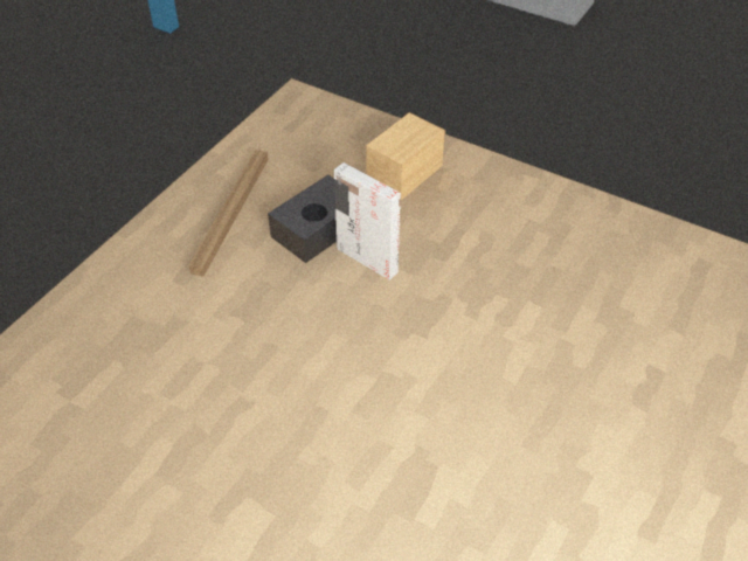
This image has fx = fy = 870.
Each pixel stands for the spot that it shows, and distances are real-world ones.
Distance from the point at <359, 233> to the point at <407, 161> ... 4.1 in
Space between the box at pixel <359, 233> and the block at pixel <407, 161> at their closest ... 3.2 in
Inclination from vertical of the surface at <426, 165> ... 0°
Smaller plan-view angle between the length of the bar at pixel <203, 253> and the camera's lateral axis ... 75°
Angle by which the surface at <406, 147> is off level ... 0°
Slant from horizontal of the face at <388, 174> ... 90°
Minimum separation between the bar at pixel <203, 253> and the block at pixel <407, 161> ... 4.3 in
